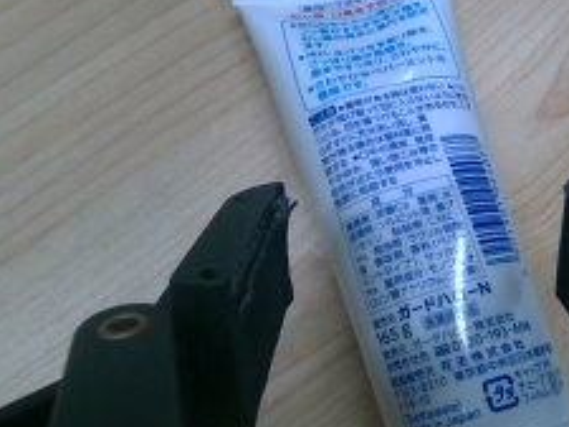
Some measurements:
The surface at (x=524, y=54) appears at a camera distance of 153 mm.
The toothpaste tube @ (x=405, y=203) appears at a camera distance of 118 mm.
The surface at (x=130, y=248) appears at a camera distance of 153 mm.
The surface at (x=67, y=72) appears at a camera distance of 165 mm.
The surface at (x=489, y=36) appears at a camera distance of 155 mm.
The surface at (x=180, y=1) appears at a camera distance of 166 mm.
